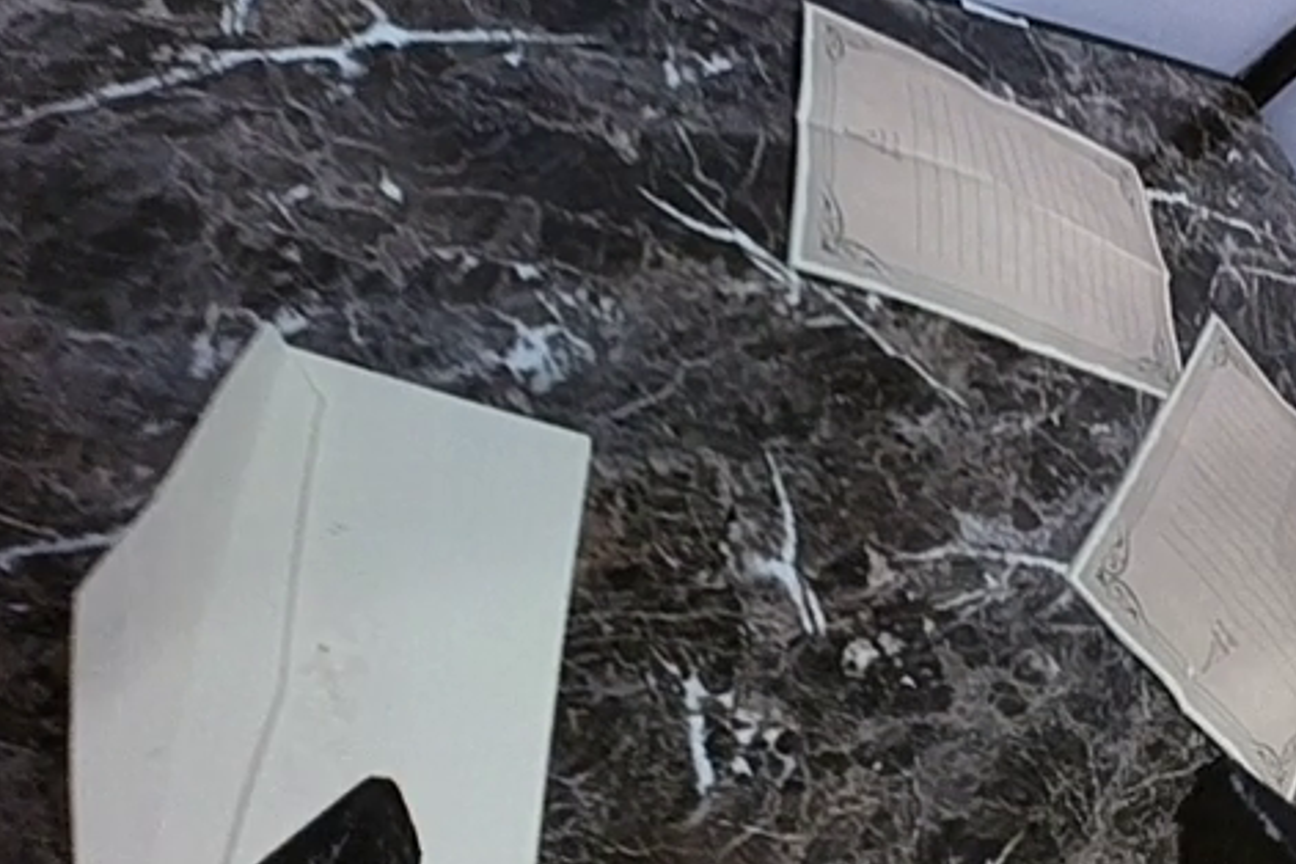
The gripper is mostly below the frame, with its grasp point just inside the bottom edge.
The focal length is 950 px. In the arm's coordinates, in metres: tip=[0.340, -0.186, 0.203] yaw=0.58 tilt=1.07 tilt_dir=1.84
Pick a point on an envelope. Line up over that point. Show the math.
Envelope: at (328, 606)
Going straight down, the gripper lands at: (473, 846)
Offset right in the picture ≈ -0.050 m
Offset up in the picture ≈ 0.065 m
Picture right, in the arm's axes = (cos(yaw), sin(yaw)) = (cos(0.58), sin(0.58)) = (0.836, 0.548)
Picture up, in the arm's axes = (-sin(yaw), cos(yaw)) = (-0.548, 0.836)
Move = offset right · picture right + offset up · picture up = -0.050 · (0.836, 0.548) + 0.065 · (-0.548, 0.836) = (-0.077, 0.027) m
New position = tip + move = (0.340, -0.186) + (-0.077, 0.027) = (0.263, -0.159) m
Distance to move = √((-0.077)² + 0.027²) = 0.082 m
Lined up before moving (within 0.02 m)? 0.082 ≥ 0.02, so no
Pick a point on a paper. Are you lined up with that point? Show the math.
Paper: at (953, 204)
Going straight down, the gripper lands at: (473, 846)
Offset right in the picture ≈ 0.194 m
Offset up in the picture ≈ 0.304 m
Picture right, in the arm's axes = (cos(yaw), sin(yaw)) = (cos(0.58), sin(0.58)) = (0.836, 0.548)
Picture up, in the arm's axes = (-sin(yaw), cos(yaw)) = (-0.548, 0.836)
Move = offset right · picture right + offset up · picture up = 0.194 · (0.836, 0.548) + 0.304 · (-0.548, 0.836) = (-0.004, 0.360) m
New position = tip + move = (0.340, -0.186) + (-0.004, 0.360) = (0.336, 0.174) m
Distance to move = √((-0.004)² + 0.360²) = 0.360 m
Lined up (within 0.02 m)? 0.360 ≥ 0.02, so no
